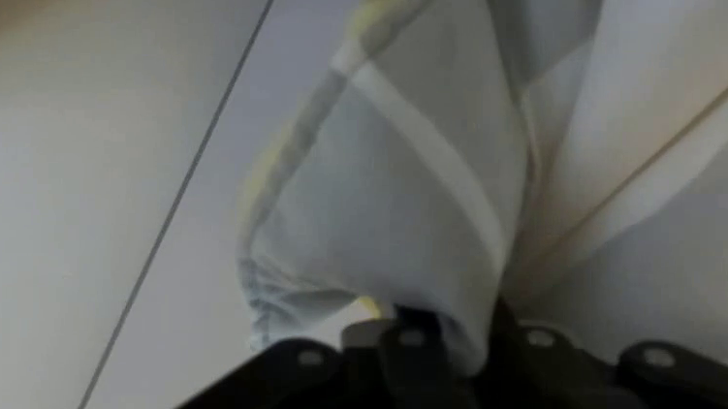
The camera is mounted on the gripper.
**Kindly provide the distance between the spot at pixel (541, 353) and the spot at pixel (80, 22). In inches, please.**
around 25.3 inches

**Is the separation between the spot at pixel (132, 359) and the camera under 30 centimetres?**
no

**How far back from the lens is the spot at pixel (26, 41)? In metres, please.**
around 0.646 metres

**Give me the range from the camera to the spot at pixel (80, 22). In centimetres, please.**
around 65.8 centimetres

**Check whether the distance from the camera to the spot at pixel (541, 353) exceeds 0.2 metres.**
no

